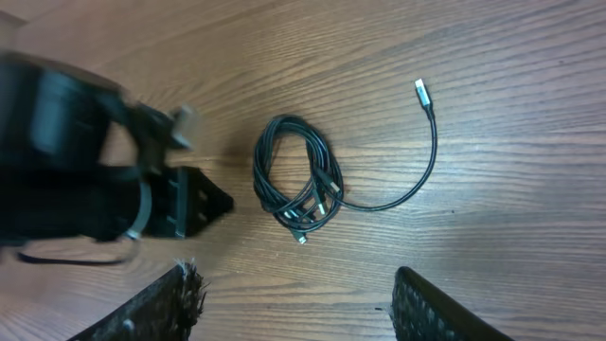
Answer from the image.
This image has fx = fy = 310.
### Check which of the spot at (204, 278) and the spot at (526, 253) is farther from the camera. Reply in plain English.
I'd go with the spot at (204, 278).

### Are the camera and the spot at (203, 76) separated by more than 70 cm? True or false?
false

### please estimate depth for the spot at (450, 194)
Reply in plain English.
Close to 30.9 cm.

